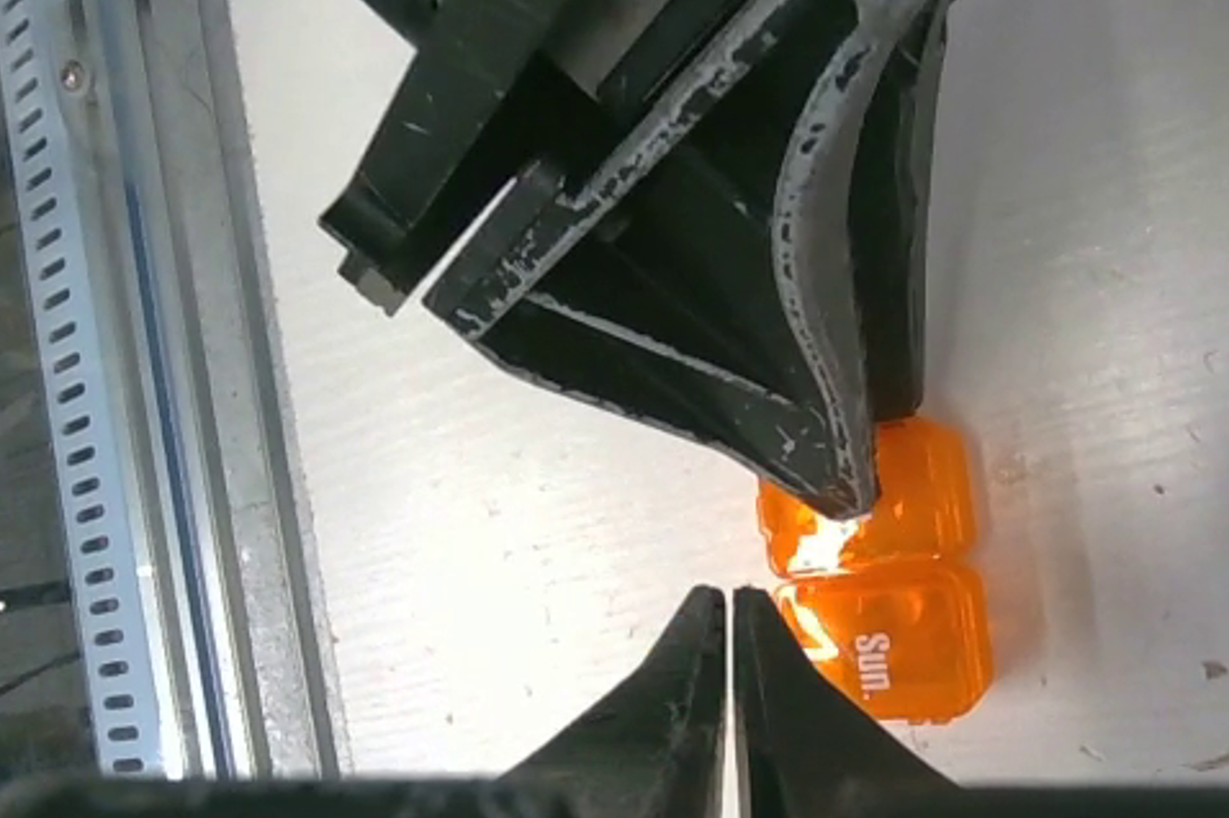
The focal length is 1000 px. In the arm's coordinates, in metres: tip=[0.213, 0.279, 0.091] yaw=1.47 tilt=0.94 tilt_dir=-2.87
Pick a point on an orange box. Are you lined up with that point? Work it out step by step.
Orange box: at (898, 636)
Where the gripper would land if lowered straight down: (849, 574)
Gap right in the picture ≈ 0.009 m
Gap up in the picture ≈ -0.011 m
Picture right, in the arm's axes = (cos(yaw), sin(yaw)) = (cos(1.47), sin(1.47)) = (0.101, 0.995)
Picture up, in the arm's axes = (-sin(yaw), cos(yaw)) = (-0.995, 0.101)
Move = gap right · picture right + gap up · picture up = 0.009 · (0.101, 0.995) + (-0.011) · (-0.995, 0.101) = (0.012, 0.008) m
Target = tip + move = (0.213, 0.279) + (0.012, 0.008) = (0.225, 0.287) m
Distance to move = √(0.012² + 0.008²) = 0.014 m
Lined up (within 0.02 m)? 0.014 < 0.02, so yes
